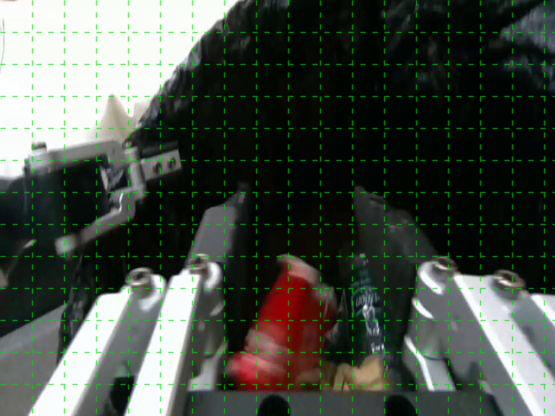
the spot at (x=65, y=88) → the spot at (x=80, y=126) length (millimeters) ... 42
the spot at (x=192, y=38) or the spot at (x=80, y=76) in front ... spot at (x=80, y=76)
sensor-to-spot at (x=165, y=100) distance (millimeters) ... 206
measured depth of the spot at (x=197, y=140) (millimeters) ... 218
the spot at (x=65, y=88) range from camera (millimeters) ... 399
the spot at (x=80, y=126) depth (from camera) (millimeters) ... 408
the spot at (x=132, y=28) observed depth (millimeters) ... 440
